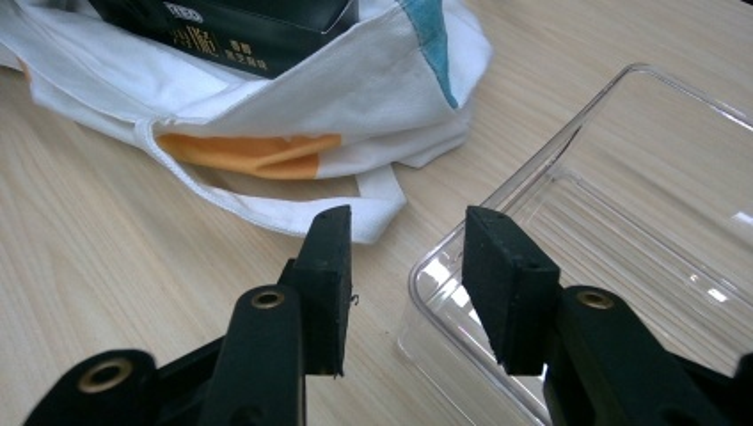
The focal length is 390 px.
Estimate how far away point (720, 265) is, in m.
0.208
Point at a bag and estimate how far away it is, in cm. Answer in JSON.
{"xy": [364, 110], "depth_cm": 17.7}
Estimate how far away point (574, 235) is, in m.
0.215
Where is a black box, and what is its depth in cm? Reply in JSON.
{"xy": [254, 36], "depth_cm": 23.6}
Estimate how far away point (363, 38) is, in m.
0.154
